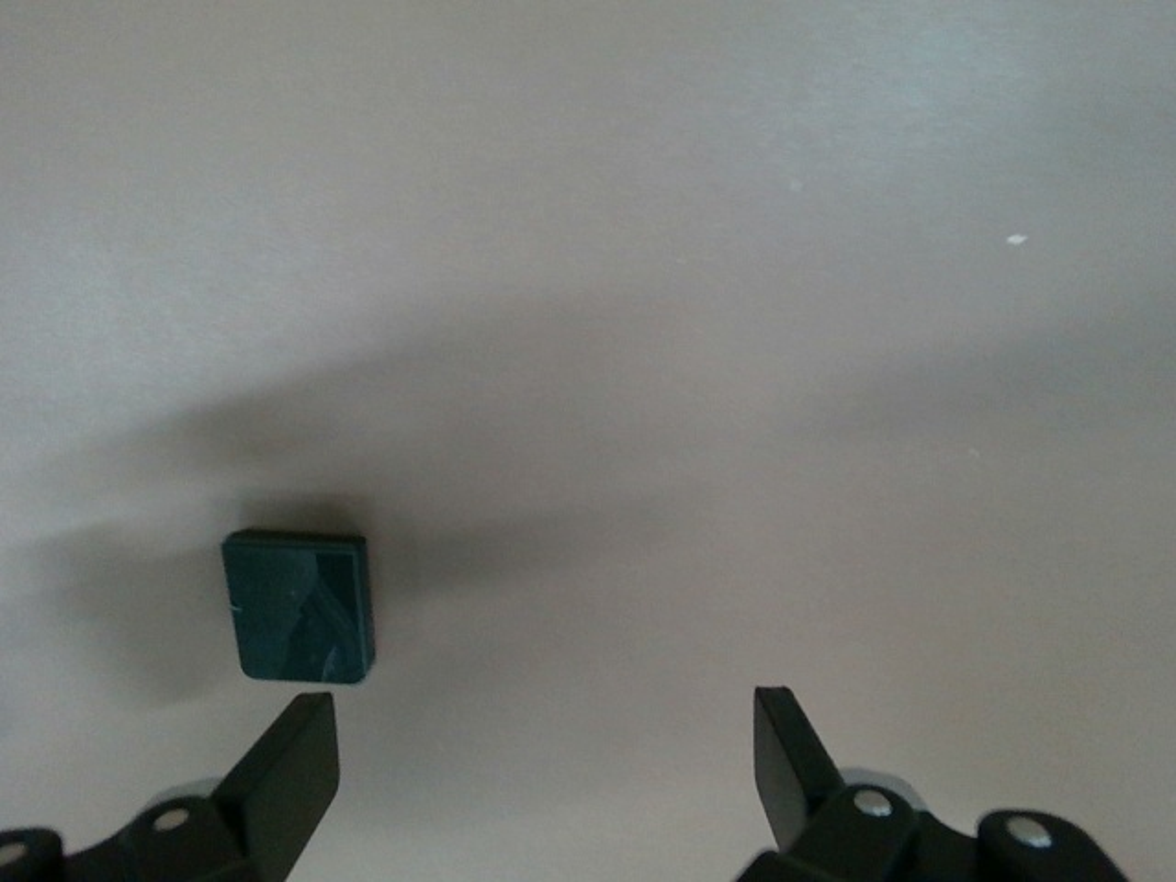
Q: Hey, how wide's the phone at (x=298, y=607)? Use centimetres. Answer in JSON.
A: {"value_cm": 7.5}
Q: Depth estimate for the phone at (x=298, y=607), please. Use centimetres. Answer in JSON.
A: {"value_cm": 37.4}
